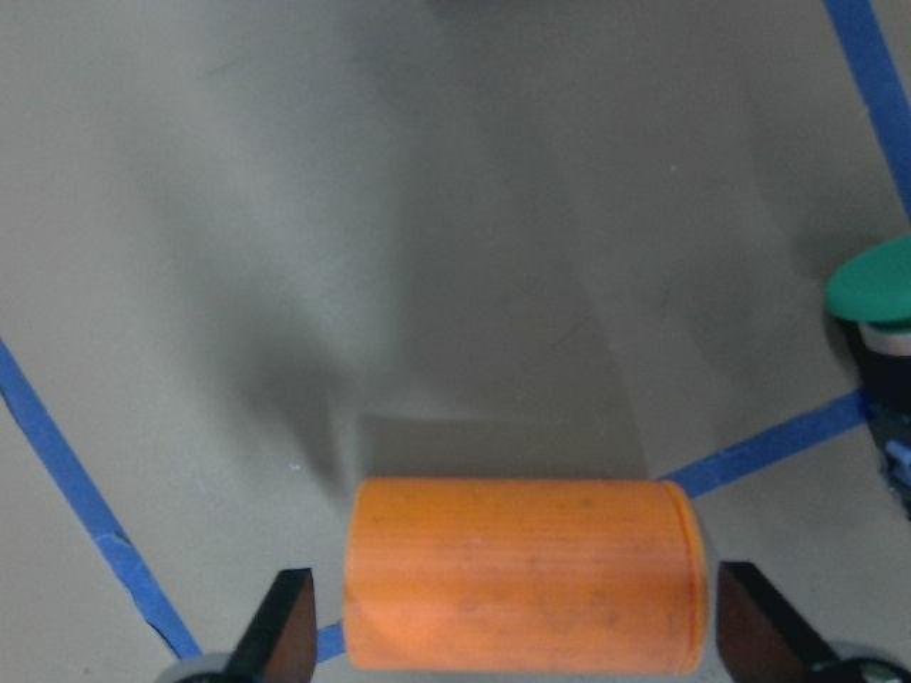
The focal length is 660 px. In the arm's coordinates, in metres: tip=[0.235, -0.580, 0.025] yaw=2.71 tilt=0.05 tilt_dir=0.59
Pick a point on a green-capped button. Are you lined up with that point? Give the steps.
Green-capped button: at (869, 290)
Spot straight below the gripper: (510, 580)
Gap right in the image ≈ 0.084 m
Gap up in the image ≈ 0.068 m
Image right, in the arm's axes = (cos(yaw), sin(yaw)) = (cos(2.71), sin(2.71)) = (-0.908, 0.418)
Image up, in the arm's axes = (-sin(yaw), cos(yaw)) = (-0.418, -0.908)
Move = gap right · image right + gap up · image up = 0.084 · (-0.908, 0.418) + 0.068 · (-0.418, -0.908) = (-0.105, -0.027) m
Goal = tip + move = (0.235, -0.580) + (-0.105, -0.027) = (0.130, -0.607) m
Distance to move = √((-0.105)² + (-0.027)²) = 0.108 m
Lined up (within 0.02 m)? 0.108 ≥ 0.02, so no
